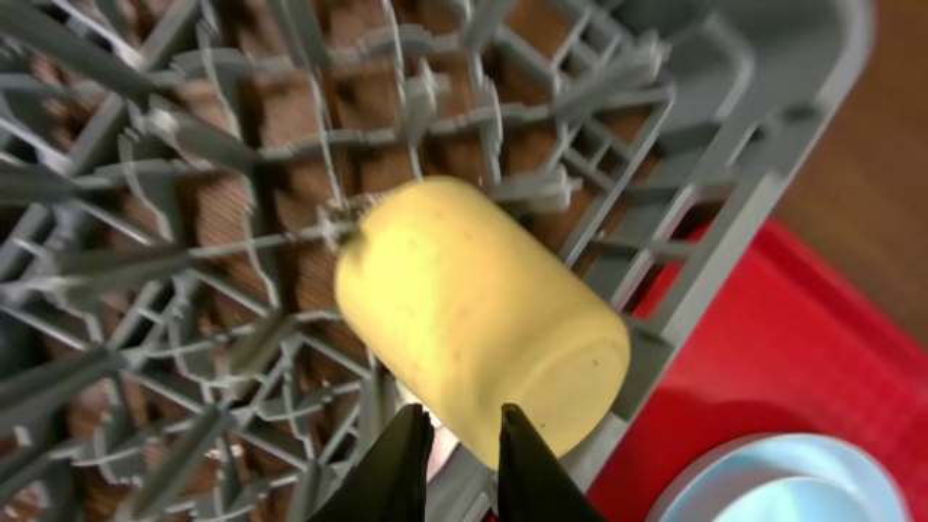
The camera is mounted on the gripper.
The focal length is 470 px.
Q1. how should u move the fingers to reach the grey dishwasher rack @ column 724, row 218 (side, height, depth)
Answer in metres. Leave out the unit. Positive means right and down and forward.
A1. [+0.090, -0.015, +0.082]

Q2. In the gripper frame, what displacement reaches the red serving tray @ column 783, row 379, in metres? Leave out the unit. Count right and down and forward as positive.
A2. [+0.192, +0.114, +0.150]

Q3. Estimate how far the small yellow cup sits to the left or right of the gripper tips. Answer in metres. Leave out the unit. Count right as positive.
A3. +0.005

